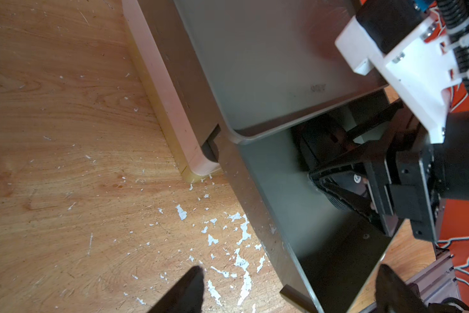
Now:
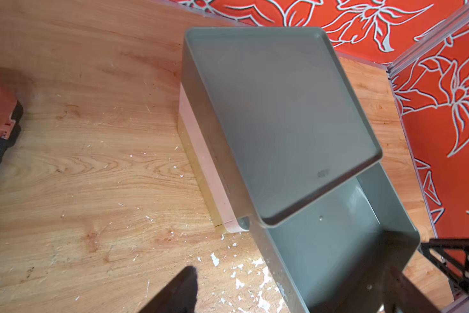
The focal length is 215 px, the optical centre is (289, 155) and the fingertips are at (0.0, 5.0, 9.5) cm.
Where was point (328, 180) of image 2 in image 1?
[323, 99]
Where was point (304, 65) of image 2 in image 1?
out of view
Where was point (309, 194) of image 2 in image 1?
[299, 111]
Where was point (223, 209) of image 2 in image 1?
[185, 141]
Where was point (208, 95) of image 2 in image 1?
out of view
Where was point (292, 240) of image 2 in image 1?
[275, 183]
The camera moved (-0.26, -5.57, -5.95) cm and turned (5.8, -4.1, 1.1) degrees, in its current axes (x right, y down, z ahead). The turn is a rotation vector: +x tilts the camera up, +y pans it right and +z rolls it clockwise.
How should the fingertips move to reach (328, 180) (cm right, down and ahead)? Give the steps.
In image 1: (323, 99)
Lens distortion: small
Corrected for the turn = (323, 99) rotated by (-5.8, 4.1, -1.1) degrees = (337, 120)
Shift in y = 120 - 180 = -60 px
Pixels from centre = 120 - 155 = -35 px
Depth = (focal length * move down - pixels from centre * move ahead) / shift = (215 * (-5.57) - (-35) * (-5.95)) / (-60) = (-1197.55 - 208.25) / (-60) = -1405.8 / (-60) = 23.4 cm
Right of the camera = (x - centre x) * depth / focal length = (328 - 289) * 23.4 / 215 = 4.2 cm
Down from the camera = (y - centre y) * depth / focal length = (180 - 155) * 23.4 / 215 = 2.7 cm
From the fingertips = (right, down, depth) - fingertips = (4.2, 2.7, 23.4) - (0.0, 5.0, 9.5) = (4.2, -2.3, 13.9) cm
Between the fingers? no
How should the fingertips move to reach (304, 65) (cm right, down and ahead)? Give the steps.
In image 1: out of view, so can't triangulate
Estimated depth ≈ 27.7 cm
Right of the camera ≈ 2.0 cm
Down from the camera ≈ -10.8 cm
From the fingertips = (right, down, depth) - fingertips = (2.0, -10.8, 27.7) - (0.0, 5.0, 9.5) = (2.0, -15.8, 18.2) cm
Between the fingers? no
